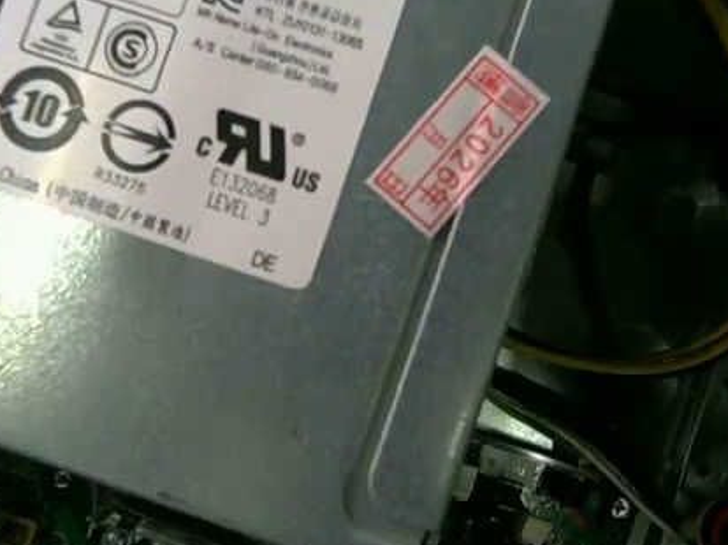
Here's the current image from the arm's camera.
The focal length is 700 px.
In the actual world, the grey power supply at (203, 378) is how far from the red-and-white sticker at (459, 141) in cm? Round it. 3
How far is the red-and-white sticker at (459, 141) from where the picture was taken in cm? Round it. 6
